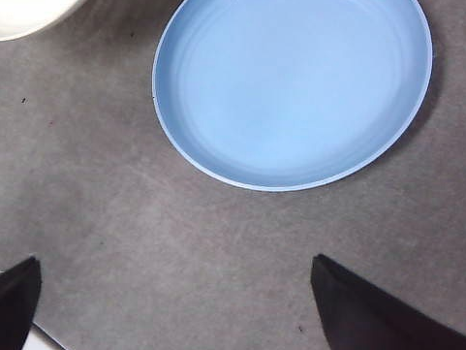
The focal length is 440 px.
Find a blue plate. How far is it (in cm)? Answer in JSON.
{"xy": [293, 65], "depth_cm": 34.0}
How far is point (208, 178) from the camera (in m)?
0.339
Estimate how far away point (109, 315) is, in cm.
33.1
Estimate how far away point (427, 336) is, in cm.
7.9
